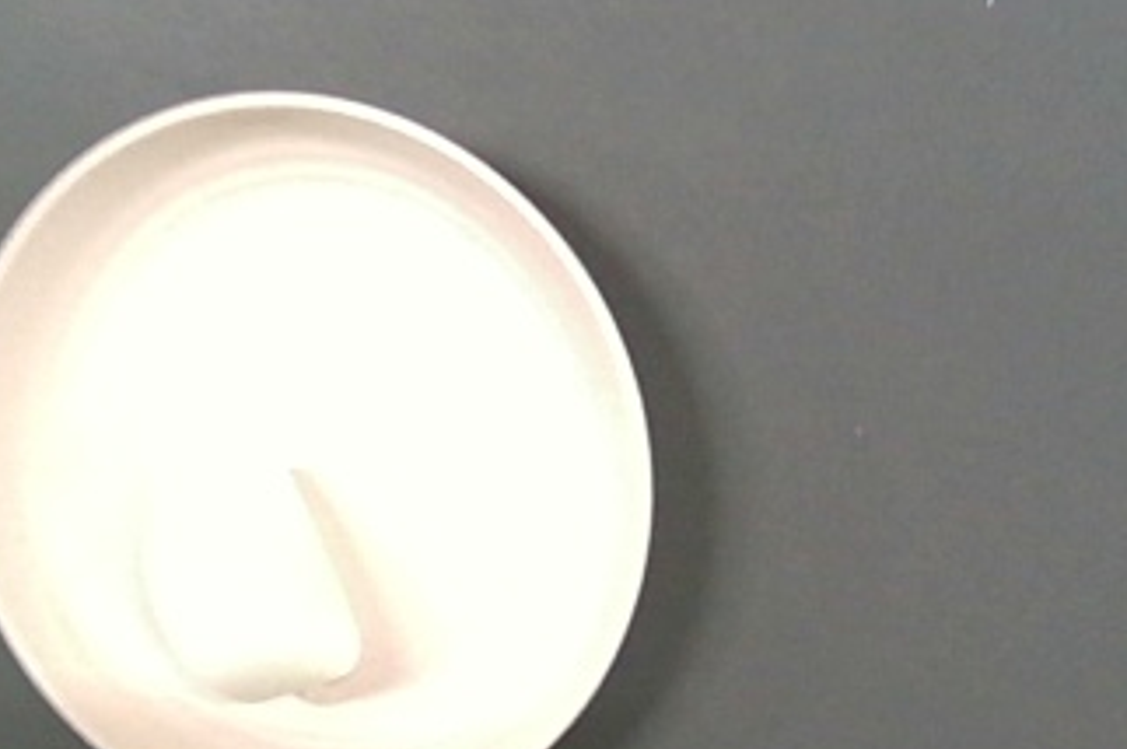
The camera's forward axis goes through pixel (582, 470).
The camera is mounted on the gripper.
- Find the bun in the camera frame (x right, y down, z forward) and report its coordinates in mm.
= (-86, 32, 353)
